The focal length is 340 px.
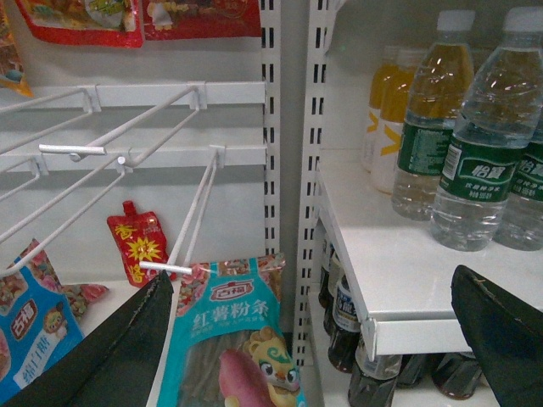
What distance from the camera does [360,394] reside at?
474 mm

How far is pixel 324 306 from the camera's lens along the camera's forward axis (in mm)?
680

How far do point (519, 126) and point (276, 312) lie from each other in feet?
1.368

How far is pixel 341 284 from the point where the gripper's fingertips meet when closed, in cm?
41.4

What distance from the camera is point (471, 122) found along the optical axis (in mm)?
306

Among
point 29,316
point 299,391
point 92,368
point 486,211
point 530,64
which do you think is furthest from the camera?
point 299,391

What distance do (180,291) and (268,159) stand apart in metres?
0.291

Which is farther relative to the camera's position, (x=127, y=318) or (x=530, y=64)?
(x=530, y=64)

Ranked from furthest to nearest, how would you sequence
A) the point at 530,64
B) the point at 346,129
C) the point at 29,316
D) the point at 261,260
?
the point at 261,260 > the point at 346,129 > the point at 29,316 > the point at 530,64

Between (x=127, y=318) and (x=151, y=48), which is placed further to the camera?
(x=151, y=48)

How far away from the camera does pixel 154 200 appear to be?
1.940ft

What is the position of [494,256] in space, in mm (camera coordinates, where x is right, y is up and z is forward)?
(222, -46, 354)

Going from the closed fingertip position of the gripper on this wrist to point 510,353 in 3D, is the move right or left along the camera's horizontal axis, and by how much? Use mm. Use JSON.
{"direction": "right", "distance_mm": 45}

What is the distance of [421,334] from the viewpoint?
0.284m

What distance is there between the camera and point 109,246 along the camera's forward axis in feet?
2.077

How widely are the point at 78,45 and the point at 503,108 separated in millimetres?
487

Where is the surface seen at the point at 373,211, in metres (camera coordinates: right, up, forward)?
(0.118, 0.002, 0.437)

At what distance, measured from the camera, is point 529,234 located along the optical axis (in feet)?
1.158

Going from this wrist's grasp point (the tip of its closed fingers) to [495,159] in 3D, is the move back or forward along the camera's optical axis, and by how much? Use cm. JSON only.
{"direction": "forward", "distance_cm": 20.4}

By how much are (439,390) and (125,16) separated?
68.8 cm

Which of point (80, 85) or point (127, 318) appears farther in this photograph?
point (80, 85)

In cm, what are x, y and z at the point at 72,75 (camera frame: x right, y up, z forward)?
(-29.3, 19.4, 47.0)

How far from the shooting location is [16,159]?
492mm

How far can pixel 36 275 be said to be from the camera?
392 millimetres

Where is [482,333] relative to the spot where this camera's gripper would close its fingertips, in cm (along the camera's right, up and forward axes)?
(4.3, -0.9, -1.2)

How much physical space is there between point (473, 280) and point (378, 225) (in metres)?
0.324

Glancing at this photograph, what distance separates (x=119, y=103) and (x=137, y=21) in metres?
0.113
